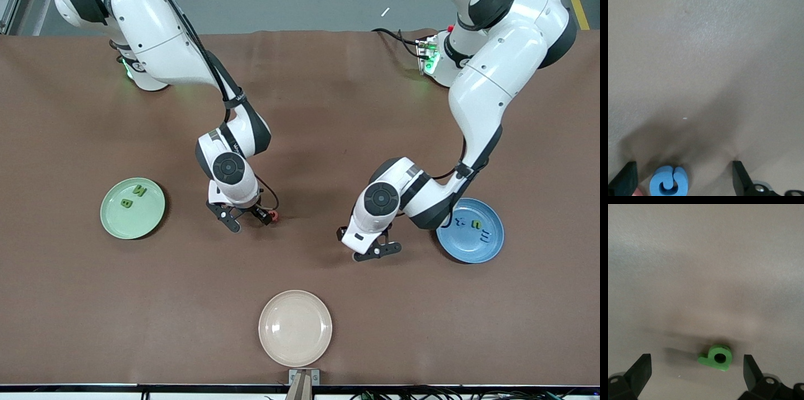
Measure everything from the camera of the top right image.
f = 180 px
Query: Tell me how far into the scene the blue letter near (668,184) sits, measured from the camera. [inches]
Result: 5.5 inches.
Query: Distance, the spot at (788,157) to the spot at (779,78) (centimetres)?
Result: 6.9 centimetres.
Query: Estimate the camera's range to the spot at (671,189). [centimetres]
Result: 14.5 centimetres.
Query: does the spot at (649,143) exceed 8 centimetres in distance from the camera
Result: Yes.
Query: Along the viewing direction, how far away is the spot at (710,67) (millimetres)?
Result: 136 millimetres.
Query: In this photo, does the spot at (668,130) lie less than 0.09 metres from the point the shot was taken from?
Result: No.
